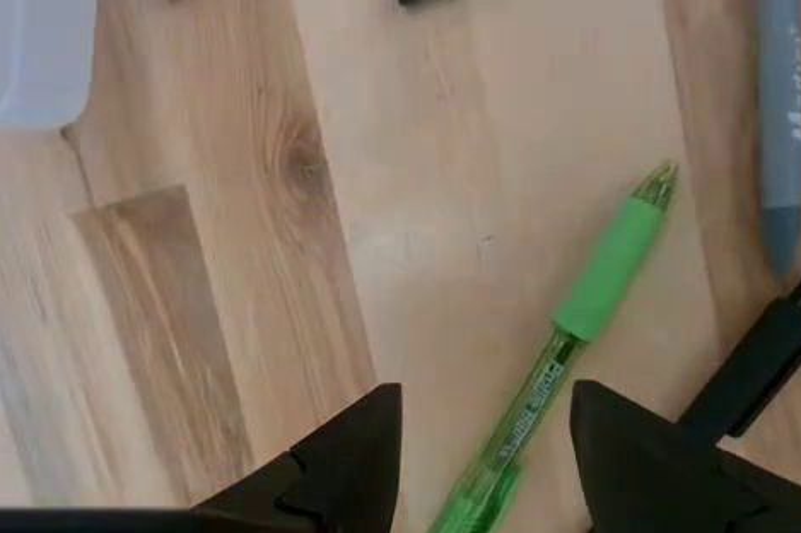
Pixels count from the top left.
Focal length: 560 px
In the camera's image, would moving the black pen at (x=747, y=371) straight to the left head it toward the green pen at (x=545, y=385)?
yes
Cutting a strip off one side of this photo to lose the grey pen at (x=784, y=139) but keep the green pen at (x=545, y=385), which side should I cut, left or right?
right
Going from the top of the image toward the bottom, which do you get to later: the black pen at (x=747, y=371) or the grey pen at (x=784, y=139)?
the black pen
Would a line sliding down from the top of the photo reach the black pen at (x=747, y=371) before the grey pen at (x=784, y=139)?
no
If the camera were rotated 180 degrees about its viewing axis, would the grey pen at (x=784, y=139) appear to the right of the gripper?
no
